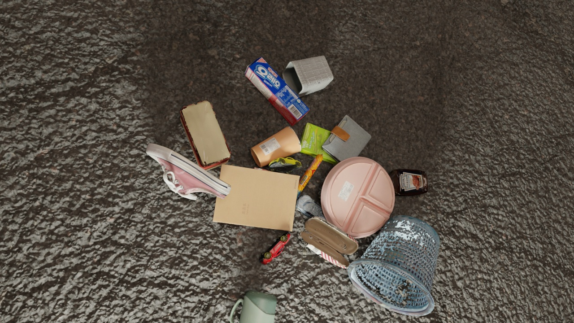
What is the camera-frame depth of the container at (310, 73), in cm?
119.7
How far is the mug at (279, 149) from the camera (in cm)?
112.5
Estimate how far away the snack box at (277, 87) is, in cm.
117.2
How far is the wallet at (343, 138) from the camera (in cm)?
118.0
